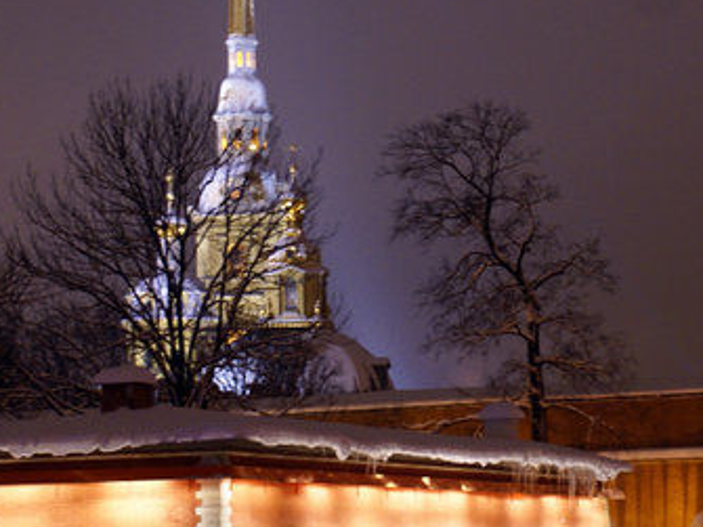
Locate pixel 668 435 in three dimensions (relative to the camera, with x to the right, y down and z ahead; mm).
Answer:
(7270, 3961, 42347)

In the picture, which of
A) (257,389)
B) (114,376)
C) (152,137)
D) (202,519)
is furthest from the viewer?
(257,389)

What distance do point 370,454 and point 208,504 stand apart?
2.84 metres

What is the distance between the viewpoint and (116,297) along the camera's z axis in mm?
43417

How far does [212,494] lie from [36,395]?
21459 mm

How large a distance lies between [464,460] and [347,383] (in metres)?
53.0

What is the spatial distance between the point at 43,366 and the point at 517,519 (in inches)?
1545

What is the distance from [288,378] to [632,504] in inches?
966

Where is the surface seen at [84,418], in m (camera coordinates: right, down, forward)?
(-2.91, 1.70, 20.68)

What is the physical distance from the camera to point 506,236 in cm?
4316

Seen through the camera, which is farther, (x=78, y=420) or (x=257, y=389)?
(x=257, y=389)

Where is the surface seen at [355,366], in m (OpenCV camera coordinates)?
(0.20, 4.41, 79.81)

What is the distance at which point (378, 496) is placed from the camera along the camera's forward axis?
22951mm

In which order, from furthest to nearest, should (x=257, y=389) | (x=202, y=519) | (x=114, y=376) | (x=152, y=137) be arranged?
(x=257, y=389)
(x=152, y=137)
(x=114, y=376)
(x=202, y=519)

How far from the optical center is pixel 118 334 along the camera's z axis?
49.8 metres

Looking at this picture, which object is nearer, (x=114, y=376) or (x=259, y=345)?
(x=114, y=376)

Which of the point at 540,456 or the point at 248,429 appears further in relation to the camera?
the point at 540,456

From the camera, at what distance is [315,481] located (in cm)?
2156

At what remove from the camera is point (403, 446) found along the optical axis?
75.2ft

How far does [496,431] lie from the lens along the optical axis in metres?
32.4

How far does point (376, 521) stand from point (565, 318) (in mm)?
20021

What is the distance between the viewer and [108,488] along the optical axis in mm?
20416

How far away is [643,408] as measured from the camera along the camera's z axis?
4285 centimetres
